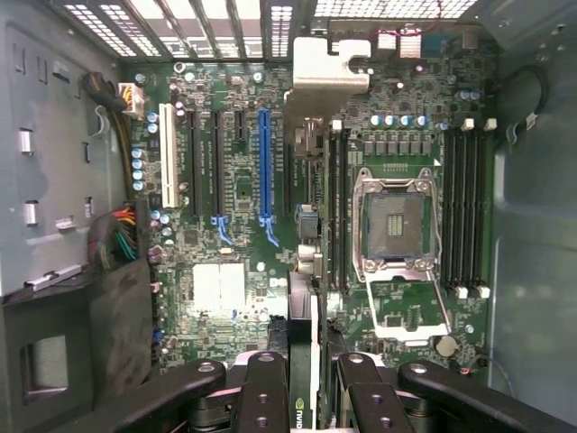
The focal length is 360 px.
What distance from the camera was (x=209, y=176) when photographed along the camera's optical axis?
1.018 feet

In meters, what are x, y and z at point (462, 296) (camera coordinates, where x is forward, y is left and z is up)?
(0.311, -0.154, -0.067)

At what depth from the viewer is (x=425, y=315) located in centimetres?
33.1

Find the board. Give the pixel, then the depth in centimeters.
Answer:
(224,288), 31.5 centimeters

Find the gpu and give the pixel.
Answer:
(305, 288)

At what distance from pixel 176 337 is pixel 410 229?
234 millimetres

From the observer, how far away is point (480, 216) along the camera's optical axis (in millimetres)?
321

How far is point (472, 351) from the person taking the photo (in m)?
0.336

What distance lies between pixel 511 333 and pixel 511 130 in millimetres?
173

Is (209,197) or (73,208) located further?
(209,197)

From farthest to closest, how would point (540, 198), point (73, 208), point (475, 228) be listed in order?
point (475, 228), point (540, 198), point (73, 208)

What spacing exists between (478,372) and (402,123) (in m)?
0.246

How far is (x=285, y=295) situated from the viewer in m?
0.323

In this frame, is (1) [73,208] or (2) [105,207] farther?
(2) [105,207]

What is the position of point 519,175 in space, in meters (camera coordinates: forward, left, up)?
(0.292, -0.193, 0.038)

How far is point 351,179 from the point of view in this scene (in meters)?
0.315

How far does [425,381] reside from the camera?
93 millimetres

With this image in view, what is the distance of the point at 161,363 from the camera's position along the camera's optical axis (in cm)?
32.5

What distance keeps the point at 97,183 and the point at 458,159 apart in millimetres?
299
